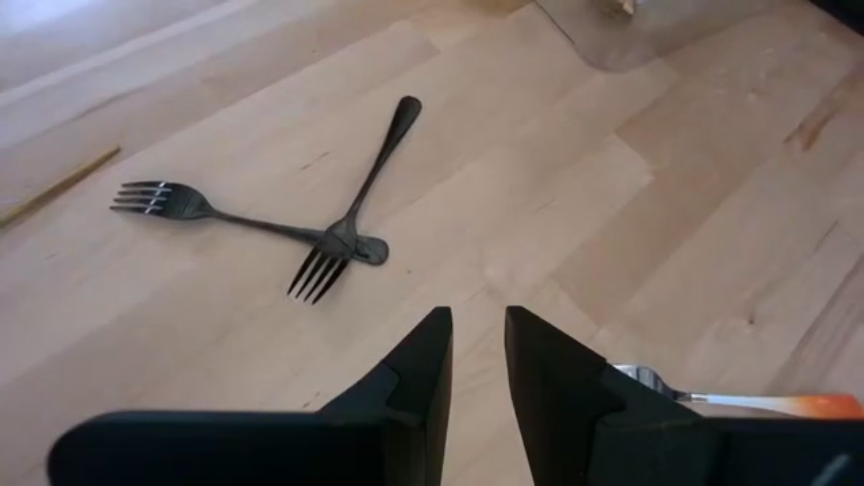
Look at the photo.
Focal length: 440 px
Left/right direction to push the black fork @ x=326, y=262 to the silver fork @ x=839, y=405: right.
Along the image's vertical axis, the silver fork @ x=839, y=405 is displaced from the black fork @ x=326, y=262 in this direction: down.
